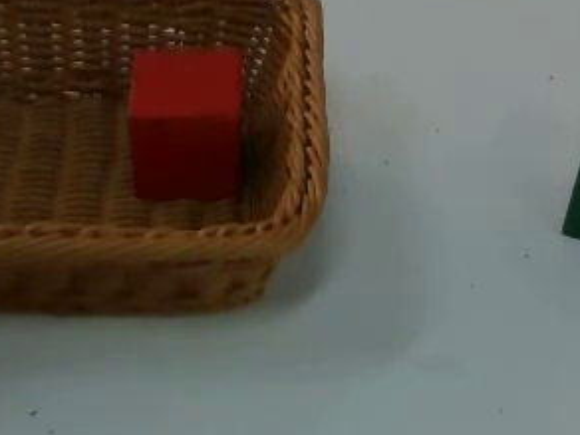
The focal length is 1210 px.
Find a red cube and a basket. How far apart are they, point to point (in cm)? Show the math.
Red cube: at (189, 92), depth ~ 53.9 cm
Basket: at (12, 112), depth ~ 62.2 cm
Gap in the image plane ~ 8.9 cm
Depth gap = 62.2 - 53.9 = 8.3 cm
Straight-line distance = sqrt(gap in the image plane**2 + depth gap**2) = sqrt(8.9**2 + 8.3**2) = 12.2 cm
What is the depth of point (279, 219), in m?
0.479
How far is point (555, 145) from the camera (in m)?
0.607
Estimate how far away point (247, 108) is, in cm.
60.4
